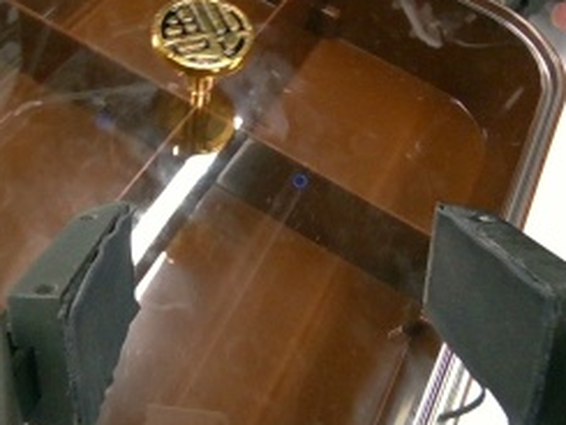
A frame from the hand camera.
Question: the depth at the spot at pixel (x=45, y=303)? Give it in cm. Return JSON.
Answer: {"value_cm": 6.6}

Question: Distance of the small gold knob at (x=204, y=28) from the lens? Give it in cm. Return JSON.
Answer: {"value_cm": 16.6}

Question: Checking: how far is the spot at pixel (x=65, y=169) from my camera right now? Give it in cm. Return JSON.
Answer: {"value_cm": 22.3}

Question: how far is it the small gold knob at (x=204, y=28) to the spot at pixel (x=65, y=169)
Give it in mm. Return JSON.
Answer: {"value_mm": 102}

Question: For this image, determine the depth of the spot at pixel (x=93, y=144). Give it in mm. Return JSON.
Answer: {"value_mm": 231}

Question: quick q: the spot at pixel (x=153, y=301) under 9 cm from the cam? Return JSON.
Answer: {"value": false}

